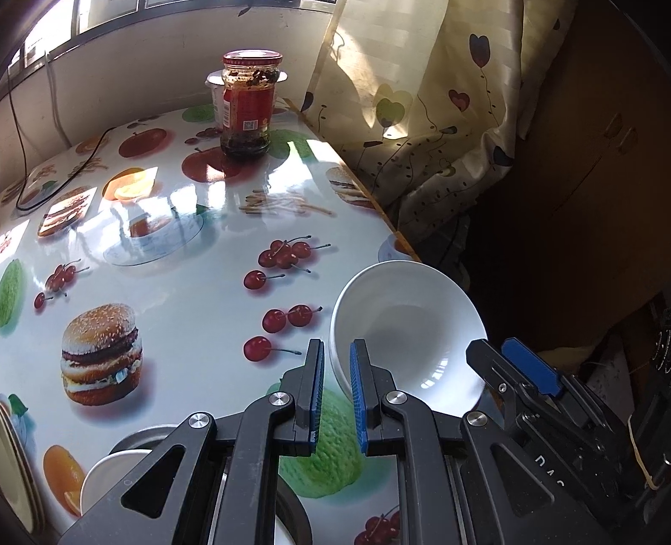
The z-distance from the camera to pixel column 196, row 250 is 20.8 cm.
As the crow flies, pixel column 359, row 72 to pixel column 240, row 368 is 44.9 cm.
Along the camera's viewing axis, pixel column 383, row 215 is 28.8 cm out.
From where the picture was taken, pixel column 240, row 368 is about 16.7 cm away.
